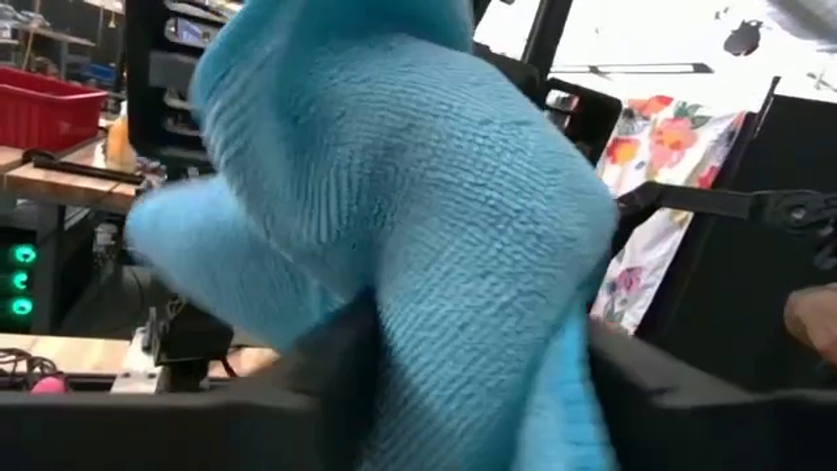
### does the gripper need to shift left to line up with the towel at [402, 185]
yes

